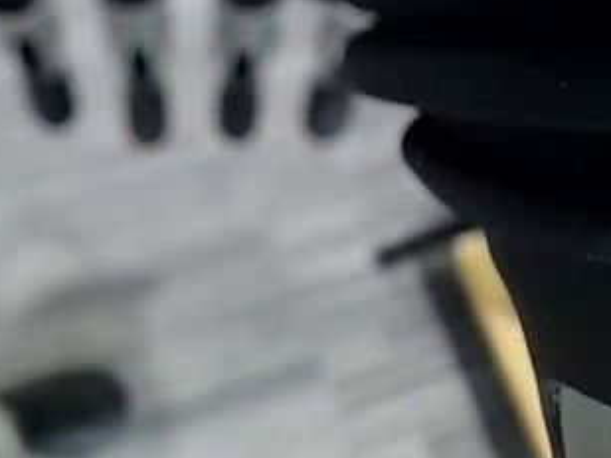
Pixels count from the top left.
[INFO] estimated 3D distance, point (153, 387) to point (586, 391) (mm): 451
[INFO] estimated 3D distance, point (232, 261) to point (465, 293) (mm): 243
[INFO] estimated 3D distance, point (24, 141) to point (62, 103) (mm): 413
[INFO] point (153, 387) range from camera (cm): 51.4
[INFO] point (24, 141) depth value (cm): 53.9
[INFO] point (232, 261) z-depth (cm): 58.0
